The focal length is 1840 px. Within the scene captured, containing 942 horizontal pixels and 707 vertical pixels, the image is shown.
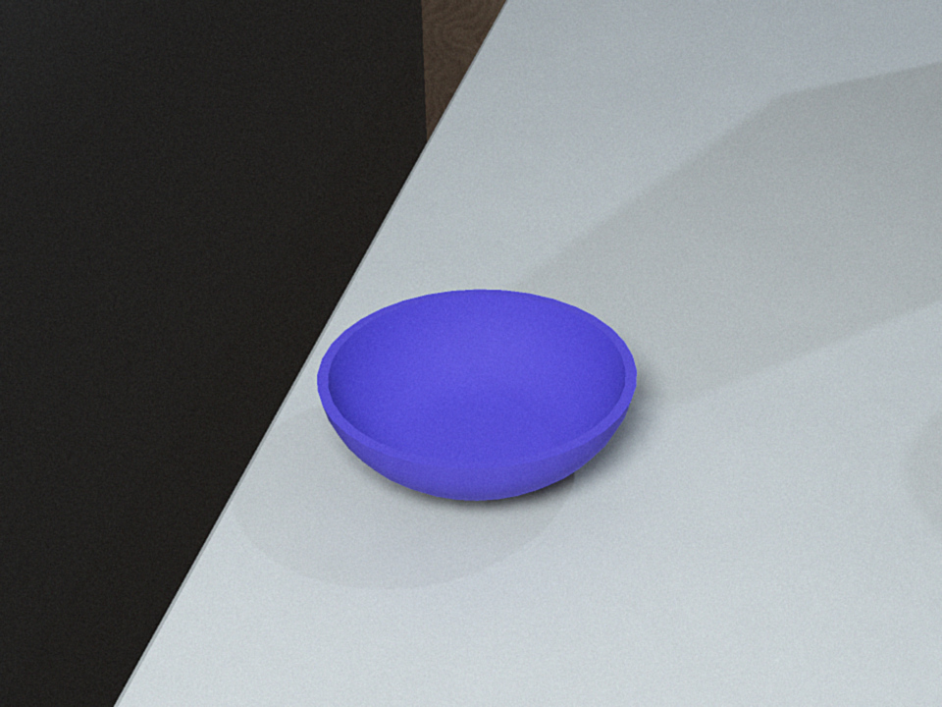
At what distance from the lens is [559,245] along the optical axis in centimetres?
60.1

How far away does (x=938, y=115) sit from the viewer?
2.213ft

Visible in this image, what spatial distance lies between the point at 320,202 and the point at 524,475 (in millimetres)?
565

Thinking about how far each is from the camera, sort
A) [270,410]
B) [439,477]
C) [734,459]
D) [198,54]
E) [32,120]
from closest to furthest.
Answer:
[439,477] < [734,459] < [32,120] < [198,54] < [270,410]

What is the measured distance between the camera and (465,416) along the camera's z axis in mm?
515

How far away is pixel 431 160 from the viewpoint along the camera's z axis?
0.654 m

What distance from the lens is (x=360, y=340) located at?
0.514 m

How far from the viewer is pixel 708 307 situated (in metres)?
0.567

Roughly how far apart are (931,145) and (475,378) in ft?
0.729

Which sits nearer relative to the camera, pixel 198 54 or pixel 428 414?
pixel 428 414

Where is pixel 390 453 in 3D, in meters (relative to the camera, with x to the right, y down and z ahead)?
(-0.020, 0.025, 0.464)

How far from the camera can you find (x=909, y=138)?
0.659m

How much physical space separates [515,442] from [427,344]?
43mm

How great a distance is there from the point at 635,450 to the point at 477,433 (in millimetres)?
44

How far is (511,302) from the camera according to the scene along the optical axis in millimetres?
526

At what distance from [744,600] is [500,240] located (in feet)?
0.622

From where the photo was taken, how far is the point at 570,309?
51.9 centimetres

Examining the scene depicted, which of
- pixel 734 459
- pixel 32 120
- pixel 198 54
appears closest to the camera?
pixel 734 459

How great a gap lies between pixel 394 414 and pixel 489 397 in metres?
0.028

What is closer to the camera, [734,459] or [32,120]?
[734,459]

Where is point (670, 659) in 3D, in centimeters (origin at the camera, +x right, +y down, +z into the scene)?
(4.7, 7.3, 43.6)

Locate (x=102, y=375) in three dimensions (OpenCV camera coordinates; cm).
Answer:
(-14.9, 0.9, 74.1)
